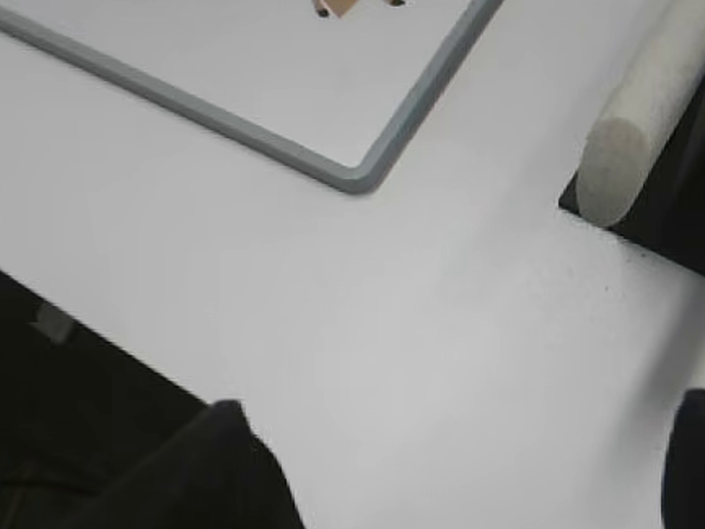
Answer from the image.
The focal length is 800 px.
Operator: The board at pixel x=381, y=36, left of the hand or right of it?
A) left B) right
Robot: A)
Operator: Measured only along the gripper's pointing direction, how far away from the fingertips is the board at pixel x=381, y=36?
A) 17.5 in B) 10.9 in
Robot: A)
